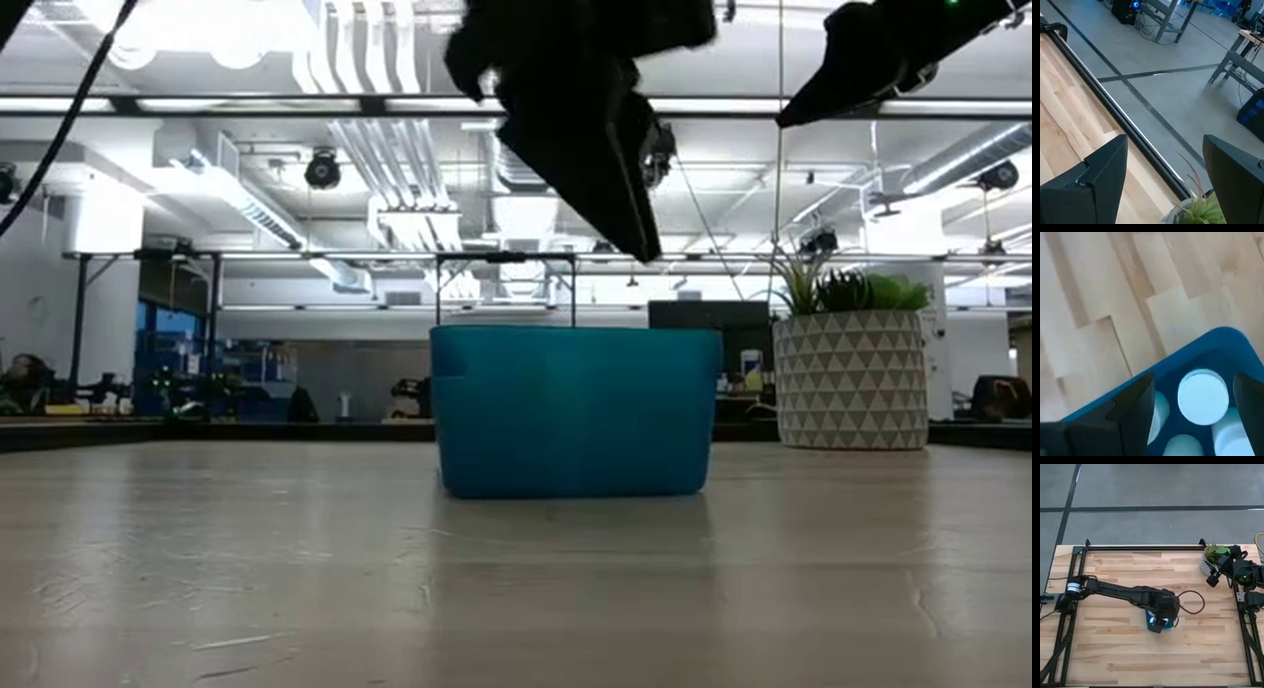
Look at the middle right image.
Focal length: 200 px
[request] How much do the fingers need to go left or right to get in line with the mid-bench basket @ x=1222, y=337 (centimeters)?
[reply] Right: 3.7 cm
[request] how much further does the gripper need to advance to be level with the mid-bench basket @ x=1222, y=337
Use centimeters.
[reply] 10.6 cm
